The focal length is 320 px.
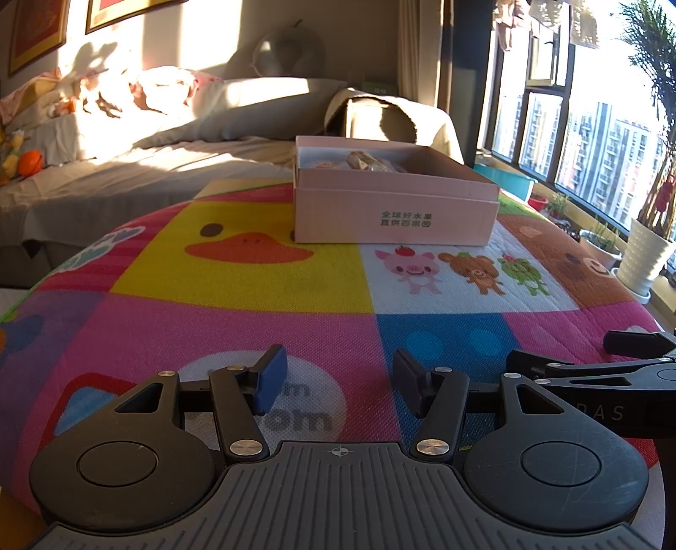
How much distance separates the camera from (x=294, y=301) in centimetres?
21.0

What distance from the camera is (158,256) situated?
0.24m

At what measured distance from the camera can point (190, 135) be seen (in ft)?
3.81

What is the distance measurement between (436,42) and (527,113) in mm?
2666

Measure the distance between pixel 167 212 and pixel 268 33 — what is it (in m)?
1.36

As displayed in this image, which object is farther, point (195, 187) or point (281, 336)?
point (195, 187)

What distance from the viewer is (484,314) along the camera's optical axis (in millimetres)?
210

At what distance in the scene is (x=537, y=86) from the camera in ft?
7.40

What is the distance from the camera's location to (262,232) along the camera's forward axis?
293 millimetres

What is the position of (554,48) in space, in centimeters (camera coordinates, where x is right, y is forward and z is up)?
(193.8, 174.8, 207.1)

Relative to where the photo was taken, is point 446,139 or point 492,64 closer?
point 446,139

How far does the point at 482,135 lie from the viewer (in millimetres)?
3409

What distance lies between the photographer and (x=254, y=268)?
0.788 feet

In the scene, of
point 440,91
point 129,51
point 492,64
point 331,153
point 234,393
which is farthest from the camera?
point 492,64

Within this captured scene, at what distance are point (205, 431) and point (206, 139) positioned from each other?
1.36 metres

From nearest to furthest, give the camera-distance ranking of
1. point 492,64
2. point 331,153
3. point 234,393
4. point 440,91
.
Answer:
point 234,393 → point 331,153 → point 440,91 → point 492,64

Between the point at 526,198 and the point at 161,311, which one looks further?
the point at 526,198

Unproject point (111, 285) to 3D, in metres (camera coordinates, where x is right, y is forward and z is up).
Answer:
(-0.174, 0.197, -0.005)

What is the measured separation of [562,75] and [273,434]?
3.27 meters

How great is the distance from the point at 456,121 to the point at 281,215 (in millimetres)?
1132

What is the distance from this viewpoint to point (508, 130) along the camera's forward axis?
9.883 feet

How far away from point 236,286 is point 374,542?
20.1cm

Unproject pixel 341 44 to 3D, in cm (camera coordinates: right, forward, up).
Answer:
(0.9, 115.2, 106.6)
